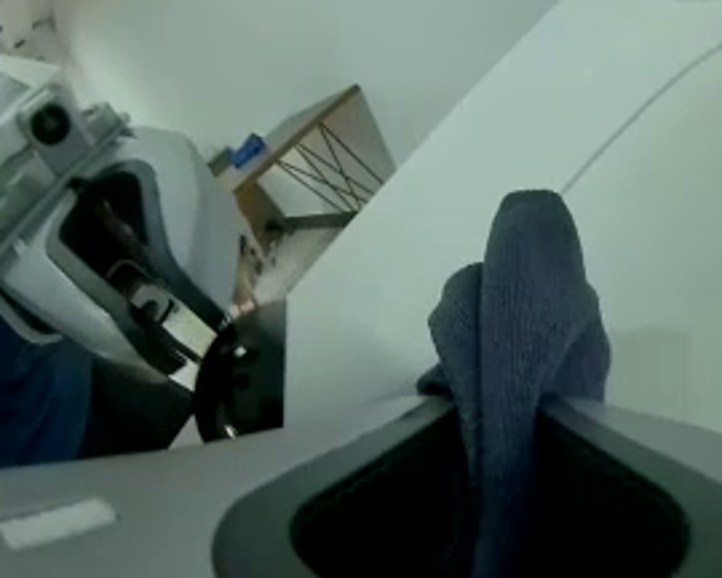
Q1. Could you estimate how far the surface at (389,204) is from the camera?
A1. 0.411m

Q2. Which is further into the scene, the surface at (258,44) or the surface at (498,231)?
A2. the surface at (258,44)

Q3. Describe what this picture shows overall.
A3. A dark blue-grey piece of fabric is held at the gripper in front of a large pale surface. On the left is a light grey piece of equipment with dark openings, next to a shiny black rounded object. A table or shelf with crossed metal supports stands against a pale wall in the background.

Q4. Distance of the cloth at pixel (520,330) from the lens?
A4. 0.097m

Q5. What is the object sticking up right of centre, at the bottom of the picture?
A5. It is a bunched-up piece of dark blue-grey fabric.

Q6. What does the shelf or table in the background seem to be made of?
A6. Wood, with dark metal supports

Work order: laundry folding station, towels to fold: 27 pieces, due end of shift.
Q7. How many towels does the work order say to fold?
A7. 27 pieces

